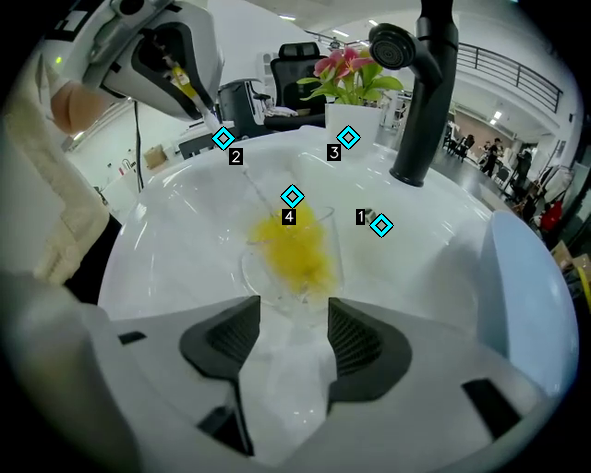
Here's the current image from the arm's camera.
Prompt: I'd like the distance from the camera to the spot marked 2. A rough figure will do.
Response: 8 cm.

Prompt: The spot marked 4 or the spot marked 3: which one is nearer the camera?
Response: The spot marked 3.

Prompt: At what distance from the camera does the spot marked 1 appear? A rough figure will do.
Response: 14 cm.

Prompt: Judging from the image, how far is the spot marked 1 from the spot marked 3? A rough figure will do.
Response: 12 cm.

